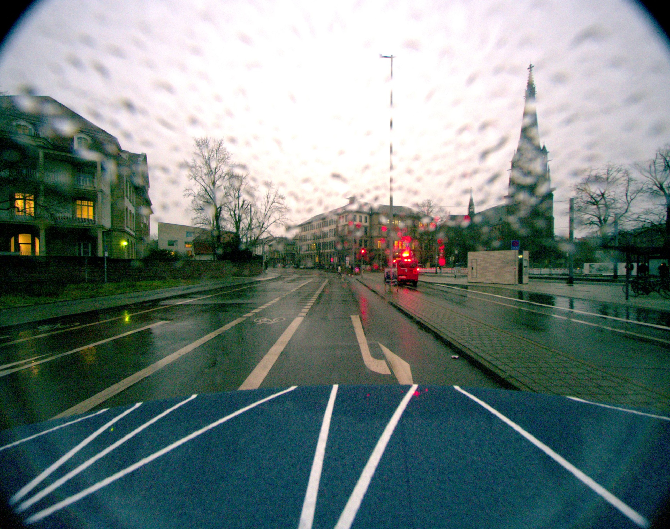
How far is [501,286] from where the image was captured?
19.0m

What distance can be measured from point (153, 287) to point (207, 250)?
50.6m

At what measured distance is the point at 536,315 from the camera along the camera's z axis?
316 inches

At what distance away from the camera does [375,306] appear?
9.28m

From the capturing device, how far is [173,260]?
25472 mm

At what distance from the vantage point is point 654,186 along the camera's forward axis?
127 feet

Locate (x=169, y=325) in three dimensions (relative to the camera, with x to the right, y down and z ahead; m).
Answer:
(-5.07, 1.77, 7.13)

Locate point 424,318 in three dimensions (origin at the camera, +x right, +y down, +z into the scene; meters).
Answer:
(2.52, 1.45, 6.72)

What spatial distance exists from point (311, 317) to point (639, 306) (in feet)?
44.3

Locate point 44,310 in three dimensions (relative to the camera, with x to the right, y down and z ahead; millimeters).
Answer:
(-11168, 1653, 8998)

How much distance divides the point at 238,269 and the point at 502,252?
3111cm

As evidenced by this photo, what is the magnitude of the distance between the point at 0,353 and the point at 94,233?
114 feet

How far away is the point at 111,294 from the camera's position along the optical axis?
12725mm

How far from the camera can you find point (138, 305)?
10541 mm

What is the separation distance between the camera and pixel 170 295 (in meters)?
13.8

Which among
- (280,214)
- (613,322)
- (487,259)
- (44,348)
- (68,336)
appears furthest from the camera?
(280,214)

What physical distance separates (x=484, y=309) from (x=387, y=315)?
54.2ft

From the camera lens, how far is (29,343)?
18.3 feet

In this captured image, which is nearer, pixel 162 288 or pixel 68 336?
pixel 68 336

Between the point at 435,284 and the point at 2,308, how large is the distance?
24.4 metres

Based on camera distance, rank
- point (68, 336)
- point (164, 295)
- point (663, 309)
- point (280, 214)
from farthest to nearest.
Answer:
1. point (280, 214)
2. point (164, 295)
3. point (663, 309)
4. point (68, 336)

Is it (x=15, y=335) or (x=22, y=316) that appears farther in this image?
(x=22, y=316)
